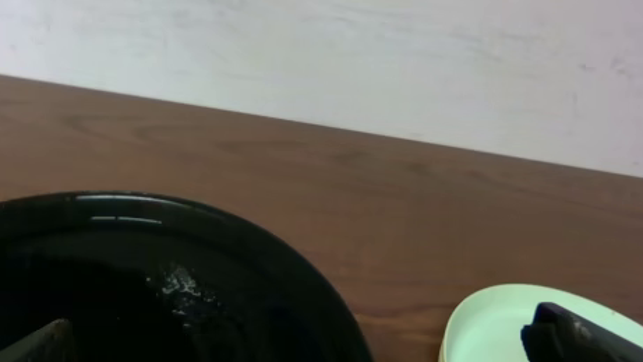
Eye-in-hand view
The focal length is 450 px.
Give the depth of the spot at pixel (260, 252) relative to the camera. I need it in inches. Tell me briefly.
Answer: 13.8 in from the camera.
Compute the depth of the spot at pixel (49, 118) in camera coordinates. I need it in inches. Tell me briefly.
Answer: Close to 20.2 in.
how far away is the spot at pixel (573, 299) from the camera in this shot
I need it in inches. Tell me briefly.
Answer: Approximately 13.3 in.
